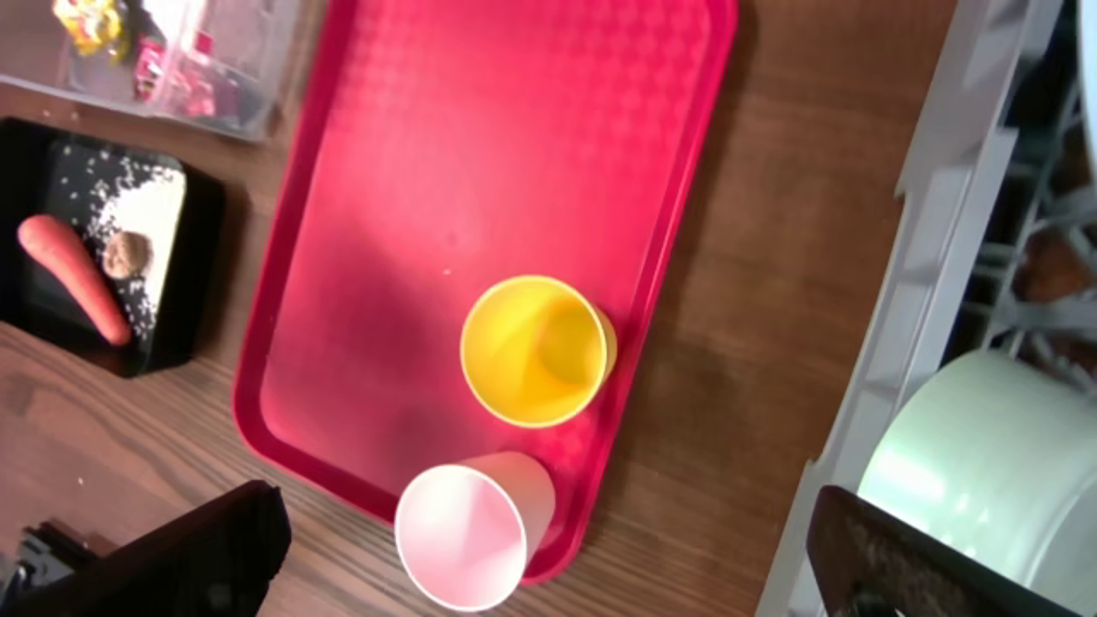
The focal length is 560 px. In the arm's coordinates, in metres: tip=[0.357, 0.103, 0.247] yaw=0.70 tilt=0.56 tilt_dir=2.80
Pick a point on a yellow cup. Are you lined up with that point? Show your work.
Yellow cup: pixel (539, 340)
Where the gripper would land: (673, 385)
Offset right in the picture ≈ -0.082 m
Offset up in the picture ≈ 0.027 m
Picture right, in the arm's axes = (cos(yaw), sin(yaw)) = (cos(0.70), sin(0.70)) = (0.765, 0.644)
Picture up, in the arm's axes = (-sin(yaw), cos(yaw)) = (-0.644, 0.765)
Move = offset right × picture right + offset up × picture up = -0.082 × (0.765, 0.644) + 0.027 × (-0.644, 0.765) = (-0.080, -0.032) m
New position = tip + move = (0.357, 0.103) + (-0.080, -0.032) = (0.277, 0.071) m
Distance to move = √((-0.080)² + (-0.032)²) = 0.086 m
Lined up (within 0.02 m)? 0.086 ≥ 0.02, so no
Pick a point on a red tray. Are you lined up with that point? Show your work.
Red tray: pixel (504, 117)
Where the gripper would land: (673, 385)
Offset right in the picture ≈ -0.113 m
Offset up in the picture ≈ 0.180 m
Picture right, in the arm's axes = (cos(yaw), sin(yaw)) = (cos(0.70), sin(0.70)) = (0.765, 0.644)
Picture up, in the arm's axes = (-sin(yaw), cos(yaw)) = (-0.644, 0.765)
Move = offset right × picture right + offset up × picture up = -0.113 × (0.765, 0.644) + 0.180 × (-0.644, 0.765) = (-0.202, 0.065) m
New position = tip + move = (0.357, 0.103) + (-0.202, 0.065) = (0.155, 0.168) m
Distance to move = √((-0.202)² + 0.065²) = 0.212 m
Lined up (within 0.02 m)? 0.212 ≥ 0.02, so no
